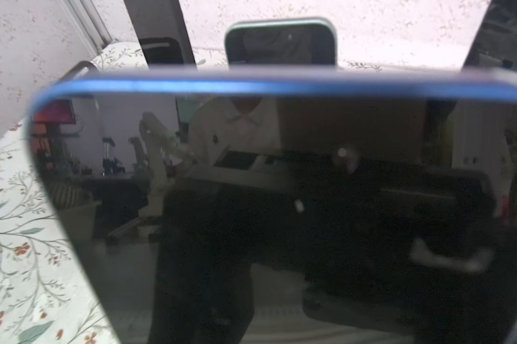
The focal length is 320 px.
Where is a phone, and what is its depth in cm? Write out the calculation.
Pixel: (292, 42)
Edge pixels: (224, 41), (336, 41)
Apparent span = 336 - 224 = 112 px
Actual span: about 6.9 cm
Distance from the camera = focal length * actual span / apparent span = 320 * 6.9 / 112 = 19.7 cm
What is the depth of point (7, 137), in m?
0.47
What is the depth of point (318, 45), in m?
0.19
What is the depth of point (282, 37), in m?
0.19
